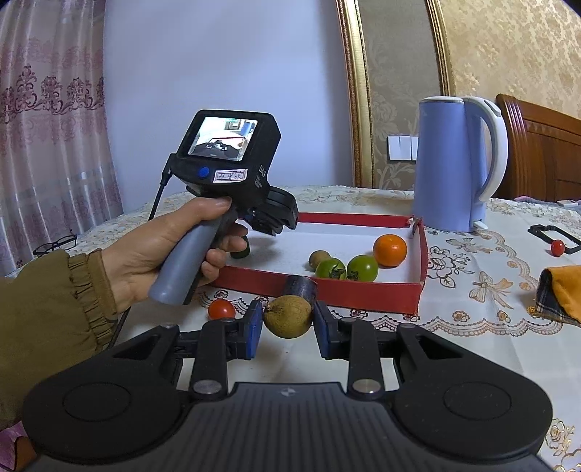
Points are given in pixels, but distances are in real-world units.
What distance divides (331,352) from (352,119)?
0.94 metres

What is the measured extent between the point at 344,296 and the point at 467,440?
8.88 inches

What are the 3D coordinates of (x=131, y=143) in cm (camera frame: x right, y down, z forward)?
(-80.3, -50.6, 117.2)

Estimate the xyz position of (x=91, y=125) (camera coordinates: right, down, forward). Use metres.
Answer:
(-1.038, -0.620, 1.069)

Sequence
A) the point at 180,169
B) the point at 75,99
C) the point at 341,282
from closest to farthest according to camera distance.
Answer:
1. the point at 180,169
2. the point at 341,282
3. the point at 75,99

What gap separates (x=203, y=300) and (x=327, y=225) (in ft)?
0.75

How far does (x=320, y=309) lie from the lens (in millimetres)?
121

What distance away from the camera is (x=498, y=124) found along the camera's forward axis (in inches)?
11.07

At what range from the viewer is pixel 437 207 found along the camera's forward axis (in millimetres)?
413

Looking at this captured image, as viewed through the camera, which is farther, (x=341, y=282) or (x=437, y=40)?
(x=437, y=40)

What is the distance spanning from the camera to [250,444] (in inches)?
1.56

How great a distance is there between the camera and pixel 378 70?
803mm

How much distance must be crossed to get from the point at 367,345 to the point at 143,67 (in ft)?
4.88

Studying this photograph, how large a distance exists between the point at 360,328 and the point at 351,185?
103.8 centimetres

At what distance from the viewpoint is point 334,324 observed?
0.10 m

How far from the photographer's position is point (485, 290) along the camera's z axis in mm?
248

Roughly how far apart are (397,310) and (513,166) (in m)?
0.97

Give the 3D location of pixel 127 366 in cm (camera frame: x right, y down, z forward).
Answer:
(-4.2, 3.3, 5.7)

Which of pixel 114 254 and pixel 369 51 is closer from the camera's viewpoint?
pixel 114 254

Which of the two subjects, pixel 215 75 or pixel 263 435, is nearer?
pixel 263 435

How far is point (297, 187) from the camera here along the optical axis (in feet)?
2.60

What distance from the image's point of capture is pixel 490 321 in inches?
7.99

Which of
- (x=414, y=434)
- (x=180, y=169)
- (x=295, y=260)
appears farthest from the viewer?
(x=295, y=260)
